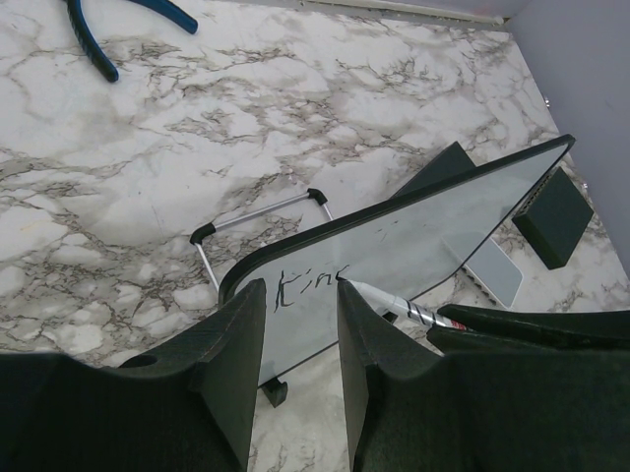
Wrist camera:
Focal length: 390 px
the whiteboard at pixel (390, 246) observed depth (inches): 9
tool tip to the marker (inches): 3
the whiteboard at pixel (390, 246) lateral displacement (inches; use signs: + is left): -2
